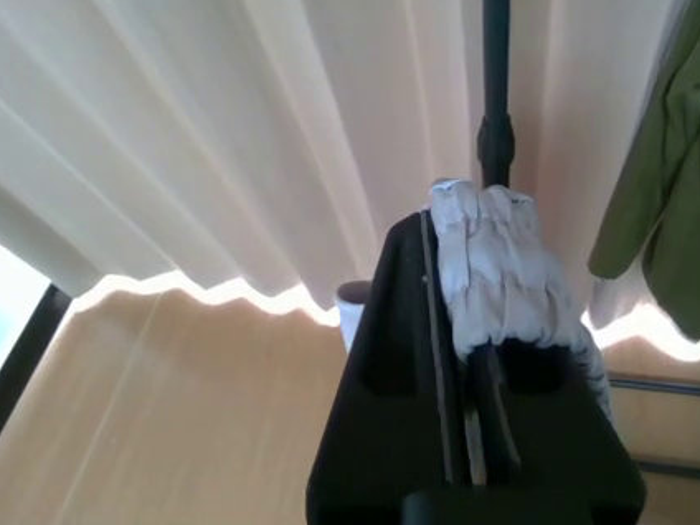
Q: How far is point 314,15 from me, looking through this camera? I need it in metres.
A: roughly 0.58 m
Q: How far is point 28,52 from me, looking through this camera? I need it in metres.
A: roughly 0.76 m
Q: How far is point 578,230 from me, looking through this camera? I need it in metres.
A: roughly 0.80 m
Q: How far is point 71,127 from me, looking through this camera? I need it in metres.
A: roughly 0.90 m
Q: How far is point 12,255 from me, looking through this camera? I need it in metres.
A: roughly 1.45 m
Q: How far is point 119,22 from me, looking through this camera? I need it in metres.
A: roughly 0.66 m
